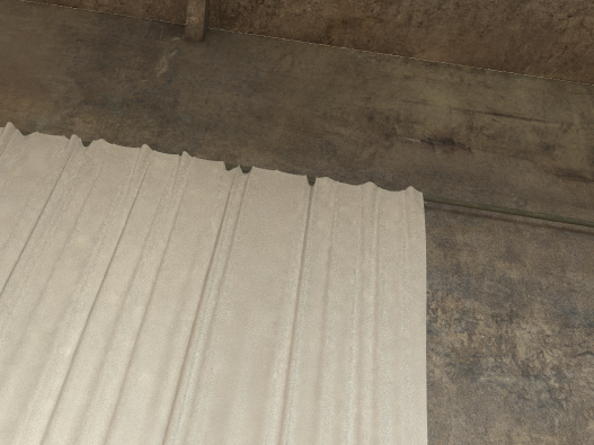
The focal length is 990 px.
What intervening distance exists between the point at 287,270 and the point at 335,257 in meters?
0.44

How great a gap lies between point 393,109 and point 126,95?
266 cm

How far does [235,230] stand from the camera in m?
7.86

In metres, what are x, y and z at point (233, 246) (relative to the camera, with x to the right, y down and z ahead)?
(-0.49, 0.18, 7.66)

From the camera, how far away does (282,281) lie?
24.4 ft

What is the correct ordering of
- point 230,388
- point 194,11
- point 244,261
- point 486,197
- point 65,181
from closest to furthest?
point 230,388 → point 244,261 → point 65,181 → point 486,197 → point 194,11

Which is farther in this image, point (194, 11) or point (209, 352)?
point (194, 11)

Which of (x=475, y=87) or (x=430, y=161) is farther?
(x=475, y=87)

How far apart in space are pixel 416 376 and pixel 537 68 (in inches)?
209

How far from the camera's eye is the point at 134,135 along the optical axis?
29.9 feet

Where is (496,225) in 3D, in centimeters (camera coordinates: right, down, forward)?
(170, 4, 870)

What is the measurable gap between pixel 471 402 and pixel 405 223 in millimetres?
1880

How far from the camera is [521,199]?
9089mm

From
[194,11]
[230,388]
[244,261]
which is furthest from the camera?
[194,11]

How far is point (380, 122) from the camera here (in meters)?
9.89

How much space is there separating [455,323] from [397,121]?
2.96 meters

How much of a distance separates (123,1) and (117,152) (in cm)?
308

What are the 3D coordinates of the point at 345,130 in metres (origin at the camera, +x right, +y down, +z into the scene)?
(0.46, -0.88, 9.68)

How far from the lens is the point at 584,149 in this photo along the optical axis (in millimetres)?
9968

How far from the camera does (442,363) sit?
23.6ft

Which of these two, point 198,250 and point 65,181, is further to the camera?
point 65,181

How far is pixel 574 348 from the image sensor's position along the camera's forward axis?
7.53 m

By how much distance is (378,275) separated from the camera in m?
7.65
